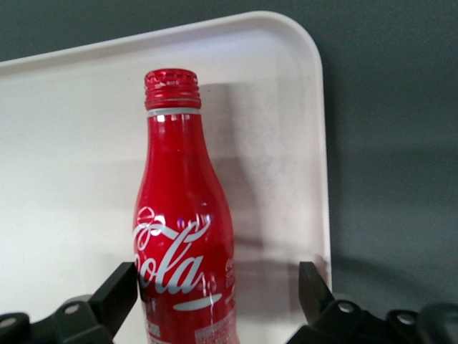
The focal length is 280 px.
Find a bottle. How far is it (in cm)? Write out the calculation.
Location: (182, 215)
Opposite edges: (135, 209), (228, 205)
Span in the image = √((228 − 135)² + (209 − 205)²) = 93 px
Real span ≈ 4.6 cm
Distance from the camera = focal length × real span ÷ span in the image = 280 × 4.6 ÷ 93 = 13.8 cm
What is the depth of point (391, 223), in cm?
15.2
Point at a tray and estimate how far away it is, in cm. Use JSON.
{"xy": [71, 142], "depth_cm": 19.7}
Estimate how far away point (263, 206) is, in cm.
16.5
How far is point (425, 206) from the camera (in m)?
0.147
